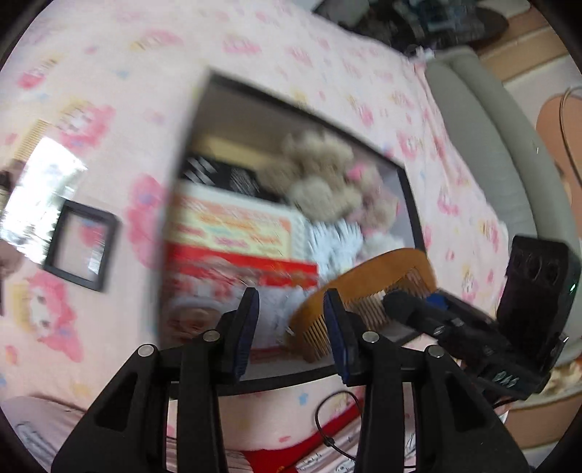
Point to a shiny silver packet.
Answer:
[40,189]

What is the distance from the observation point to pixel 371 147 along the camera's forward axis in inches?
10.29

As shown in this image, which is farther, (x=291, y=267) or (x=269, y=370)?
(x=291, y=267)

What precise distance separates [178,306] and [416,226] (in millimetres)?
293

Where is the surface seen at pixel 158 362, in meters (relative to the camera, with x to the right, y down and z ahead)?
(-0.048, 0.045, 0.062)

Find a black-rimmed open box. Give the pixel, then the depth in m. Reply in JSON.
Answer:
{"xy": [406, 189], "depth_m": 0.293}

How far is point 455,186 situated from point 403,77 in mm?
515

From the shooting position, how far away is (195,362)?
0.061 metres

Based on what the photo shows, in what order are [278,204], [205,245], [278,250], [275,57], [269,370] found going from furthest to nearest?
1. [275,57]
2. [278,204]
3. [278,250]
4. [205,245]
5. [269,370]

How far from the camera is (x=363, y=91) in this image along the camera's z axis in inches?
19.99

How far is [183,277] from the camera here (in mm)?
140

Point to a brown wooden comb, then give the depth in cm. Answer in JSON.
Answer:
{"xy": [363, 287], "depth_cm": 15.3}

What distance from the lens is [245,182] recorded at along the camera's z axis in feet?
0.701

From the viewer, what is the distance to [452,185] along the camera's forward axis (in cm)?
46.9

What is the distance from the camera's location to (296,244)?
0.692ft

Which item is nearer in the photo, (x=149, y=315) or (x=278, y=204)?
(x=149, y=315)

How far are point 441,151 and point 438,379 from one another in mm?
700

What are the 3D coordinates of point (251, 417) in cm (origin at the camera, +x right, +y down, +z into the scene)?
(-4.4, 20.9, 19.5)

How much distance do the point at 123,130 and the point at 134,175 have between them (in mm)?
64

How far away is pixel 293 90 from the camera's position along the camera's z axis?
34.8cm
